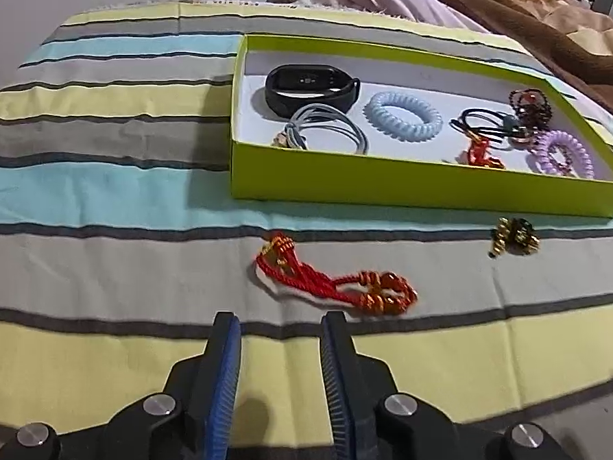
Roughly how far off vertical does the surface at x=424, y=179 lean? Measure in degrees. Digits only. 3
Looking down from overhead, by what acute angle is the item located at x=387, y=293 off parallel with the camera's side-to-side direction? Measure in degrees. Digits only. 20
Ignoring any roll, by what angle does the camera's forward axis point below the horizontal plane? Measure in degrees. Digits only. 46
